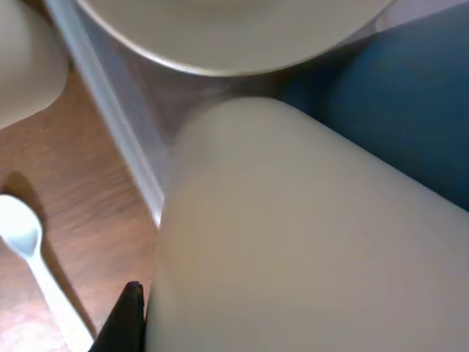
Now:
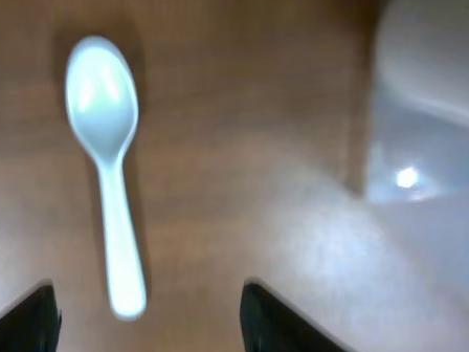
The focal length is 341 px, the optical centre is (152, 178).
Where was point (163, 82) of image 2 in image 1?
[49, 199]
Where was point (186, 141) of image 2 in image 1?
[77, 230]
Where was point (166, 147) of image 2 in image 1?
[67, 236]
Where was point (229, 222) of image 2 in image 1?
[128, 274]
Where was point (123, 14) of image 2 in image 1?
[11, 170]
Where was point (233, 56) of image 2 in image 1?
[84, 173]
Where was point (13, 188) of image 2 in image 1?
out of view
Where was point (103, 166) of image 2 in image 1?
[29, 259]
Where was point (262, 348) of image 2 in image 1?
on the gripper
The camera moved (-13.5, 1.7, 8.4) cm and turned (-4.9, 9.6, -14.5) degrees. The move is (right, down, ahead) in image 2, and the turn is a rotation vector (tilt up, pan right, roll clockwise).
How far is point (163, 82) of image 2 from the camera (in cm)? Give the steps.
Same point in image 1: (49, 199)
Lens distortion: small
Without the rotation = (49, 199) rotated by (4.9, -9.6, 14.5) degrees = (-15, 135)
Parallax in x = -15 − 163 = -178 px
Pixels from centre = -15 − 152 = -167 px
Depth = (focal length × move right − pixels from centre × move ahead) / parallax = (341 × (-13.5) − (-167) × 8.4) / (-178) = (-4603.5 − (-1402.8)) / (-178) = -3200.7 / (-178) = 18.0 cm
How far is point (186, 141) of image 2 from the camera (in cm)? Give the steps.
Same point in image 1: (77, 230)
Lens distortion: small
Without the rotation = (77, 230) rotated by (4.9, -9.6, 14.5) degrees = (8, 174)
Parallax in x = 8 − 186 = -178 px
Pixels from centre = 8 − 152 = -144 px
Depth = (focal length × move right − pixels from centre × move ahead) / parallax = (341 × (-13.5) − (-144) × 8.4) / (-178) = (-4603.5 − (-1209.6)) / (-178) = -3393.9 / (-178) = 19.1 cm
